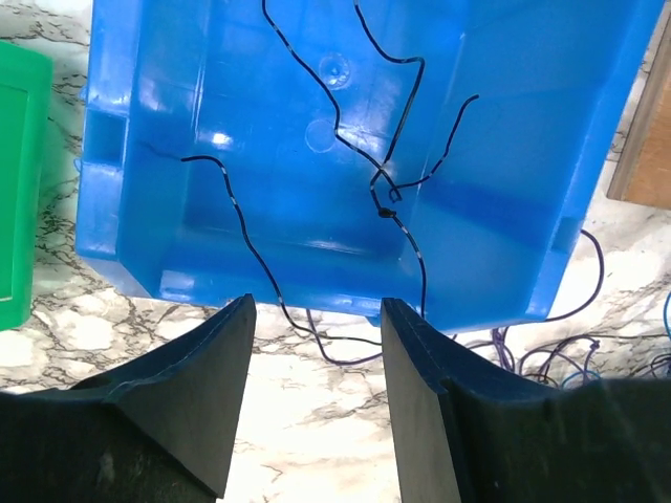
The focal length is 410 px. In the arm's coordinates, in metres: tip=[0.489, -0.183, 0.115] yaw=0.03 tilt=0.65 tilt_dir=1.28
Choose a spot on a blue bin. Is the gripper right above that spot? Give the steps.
Blue bin: pixel (325, 256)
Where the gripper would land: (301, 270)
Offset right in the picture ~ 0.017 m
Offset up in the picture ~ -0.003 m
Picture right, in the arm's axes = (cos(yaw), sin(yaw)) = (cos(0.03), sin(0.03)) = (1.000, 0.030)
Picture up, in the arm's axes = (-sin(yaw), cos(yaw)) = (-0.030, 1.000)
Move = offset right * picture right + offset up * picture up = 0.017 * (1.000, 0.030) + (-0.003) * (-0.030, 1.000) = (0.017, -0.002) m
Goal = tip + move = (0.489, -0.183) + (0.017, -0.002) = (0.506, -0.185) m
Distance to move = sqrt(0.017**2 + (-0.002)**2) = 0.017 m
Lined up (within 0.02 m)? 0.017 < 0.02, so yes
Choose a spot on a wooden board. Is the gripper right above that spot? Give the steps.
Wooden board: pixel (642, 180)
Where the gripper would land: (301, 270)
Offset right in the picture ~ 0.218 m
Offset up in the picture ~ 0.034 m
Picture right, in the arm's axes = (cos(yaw), sin(yaw)) = (cos(0.03), sin(0.03)) = (1.000, 0.030)
Picture up, in the arm's axes = (-sin(yaw), cos(yaw)) = (-0.030, 1.000)
Move = offset right * picture right + offset up * picture up = 0.218 * (1.000, 0.030) + 0.034 * (-0.030, 1.000) = (0.217, 0.041) m
Goal = tip + move = (0.489, -0.183) + (0.217, 0.041) = (0.706, -0.142) m
Distance to move = sqrt(0.217**2 + 0.041**2) = 0.221 m
Lined up (within 0.02 m)? 0.221 >= 0.02, so no
